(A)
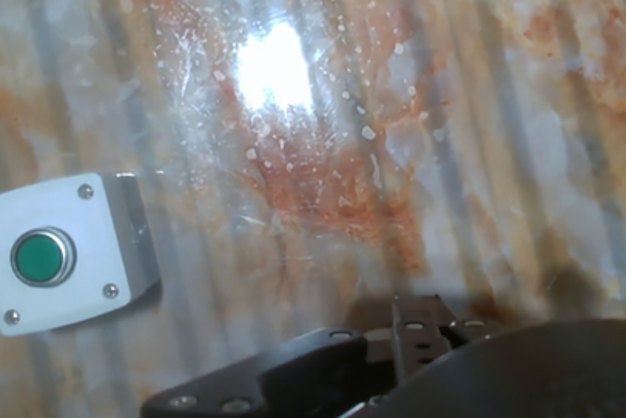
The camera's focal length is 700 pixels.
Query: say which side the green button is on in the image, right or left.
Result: left
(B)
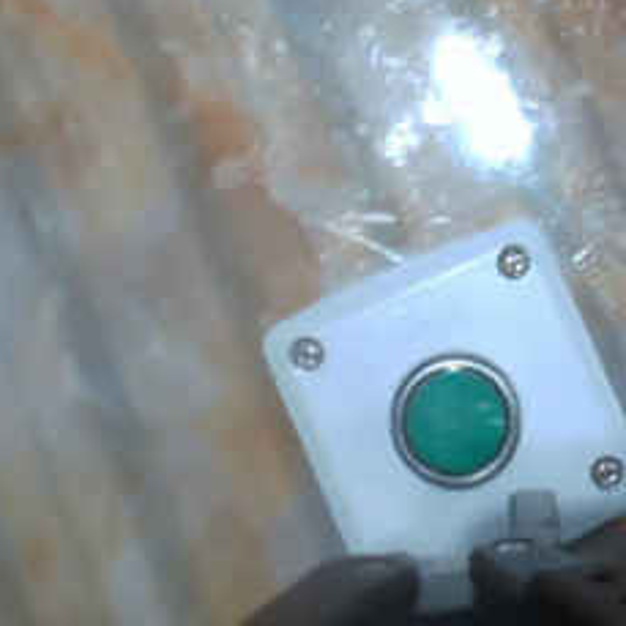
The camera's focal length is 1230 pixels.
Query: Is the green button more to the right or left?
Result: right
